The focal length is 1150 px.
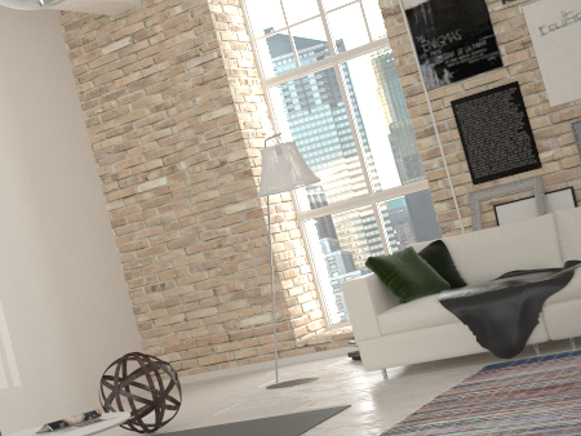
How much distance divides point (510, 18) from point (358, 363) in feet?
9.31

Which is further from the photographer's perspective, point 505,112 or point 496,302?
point 505,112

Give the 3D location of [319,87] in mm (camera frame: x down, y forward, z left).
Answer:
(-1178, 10777, -240)

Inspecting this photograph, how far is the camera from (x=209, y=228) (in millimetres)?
10553

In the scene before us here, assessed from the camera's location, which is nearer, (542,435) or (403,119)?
(542,435)

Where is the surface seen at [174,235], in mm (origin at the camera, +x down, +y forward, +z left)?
(159, 10698, 1044)

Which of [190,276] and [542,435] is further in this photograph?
[190,276]

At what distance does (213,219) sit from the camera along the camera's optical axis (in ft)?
34.6

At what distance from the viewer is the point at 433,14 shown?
9.58 metres

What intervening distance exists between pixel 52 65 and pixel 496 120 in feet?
13.1

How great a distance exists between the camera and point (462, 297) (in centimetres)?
751

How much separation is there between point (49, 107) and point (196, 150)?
1418 mm

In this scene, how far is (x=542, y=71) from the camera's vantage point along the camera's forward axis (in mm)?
9289

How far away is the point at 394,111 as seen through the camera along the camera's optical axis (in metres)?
10.5

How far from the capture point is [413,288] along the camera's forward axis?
7.82 metres

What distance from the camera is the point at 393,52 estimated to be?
32.0 feet

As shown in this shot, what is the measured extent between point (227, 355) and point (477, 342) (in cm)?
354

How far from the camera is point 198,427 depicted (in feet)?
24.2

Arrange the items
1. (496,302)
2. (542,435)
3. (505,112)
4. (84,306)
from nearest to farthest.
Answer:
(542,435) < (496,302) < (505,112) < (84,306)

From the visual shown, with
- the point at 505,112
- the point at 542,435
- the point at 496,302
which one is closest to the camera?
the point at 542,435

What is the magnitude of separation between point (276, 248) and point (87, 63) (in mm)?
2561

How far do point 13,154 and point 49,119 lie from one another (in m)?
0.74

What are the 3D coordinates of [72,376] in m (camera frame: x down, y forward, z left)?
(1.37, 9.86, 1.84)
